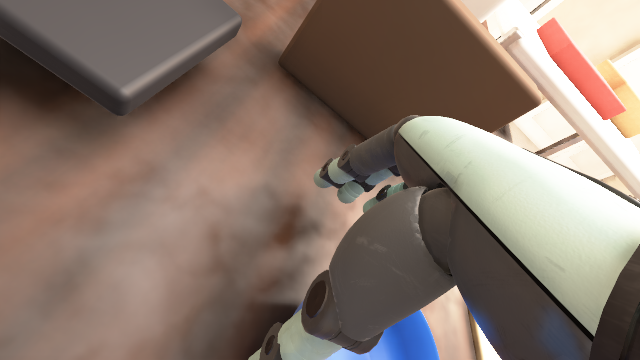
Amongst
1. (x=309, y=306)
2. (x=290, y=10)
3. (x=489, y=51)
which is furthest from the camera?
(x=290, y=10)

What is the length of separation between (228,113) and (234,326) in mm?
140

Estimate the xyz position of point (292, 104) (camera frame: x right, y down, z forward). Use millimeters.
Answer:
(-24, -66, 263)

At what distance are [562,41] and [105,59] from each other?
0.682 metres

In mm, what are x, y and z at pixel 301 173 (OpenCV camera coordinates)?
(-14, -5, 232)

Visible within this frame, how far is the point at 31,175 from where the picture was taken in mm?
137

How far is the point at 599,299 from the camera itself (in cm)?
4.2

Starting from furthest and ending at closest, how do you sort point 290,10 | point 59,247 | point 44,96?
point 290,10
point 44,96
point 59,247

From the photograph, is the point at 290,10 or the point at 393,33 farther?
the point at 290,10

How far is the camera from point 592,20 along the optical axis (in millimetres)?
2954

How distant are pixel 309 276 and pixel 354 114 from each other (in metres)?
0.158

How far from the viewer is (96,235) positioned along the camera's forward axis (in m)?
0.140

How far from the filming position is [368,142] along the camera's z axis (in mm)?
145

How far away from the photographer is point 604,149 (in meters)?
0.514

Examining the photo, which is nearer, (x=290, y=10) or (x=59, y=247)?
(x=59, y=247)

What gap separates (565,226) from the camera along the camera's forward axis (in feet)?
0.164

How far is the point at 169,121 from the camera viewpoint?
188 millimetres

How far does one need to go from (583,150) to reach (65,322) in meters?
4.847

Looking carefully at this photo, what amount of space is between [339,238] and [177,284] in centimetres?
11.3

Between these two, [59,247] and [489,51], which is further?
[489,51]

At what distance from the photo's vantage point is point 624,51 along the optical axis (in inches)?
119.69

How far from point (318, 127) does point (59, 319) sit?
20.8 cm

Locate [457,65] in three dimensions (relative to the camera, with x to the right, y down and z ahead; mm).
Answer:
(104, -86, 228)
